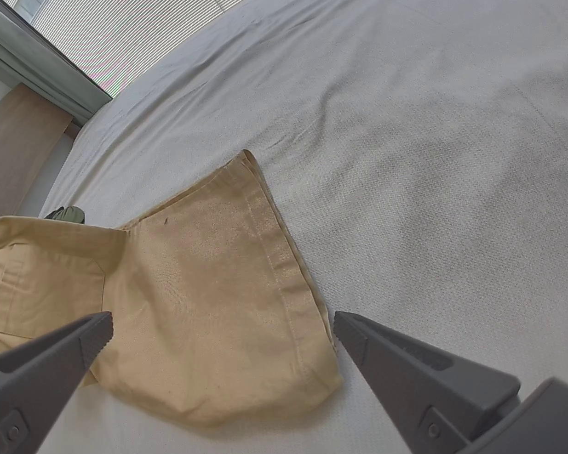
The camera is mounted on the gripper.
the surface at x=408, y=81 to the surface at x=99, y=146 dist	846 millimetres.
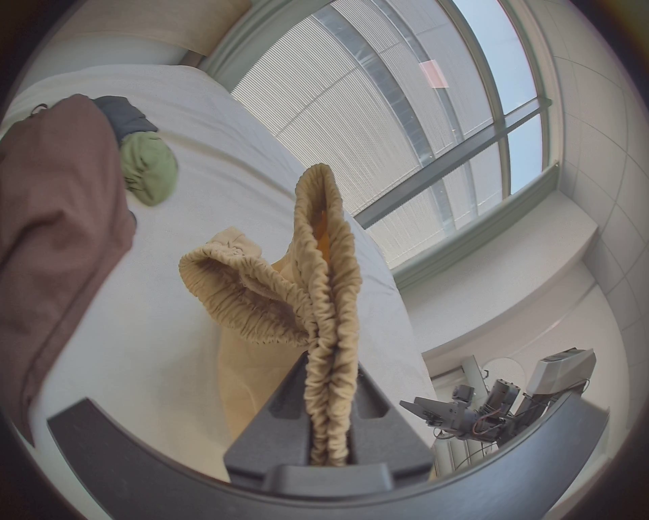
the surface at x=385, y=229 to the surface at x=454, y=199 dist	742 millimetres.
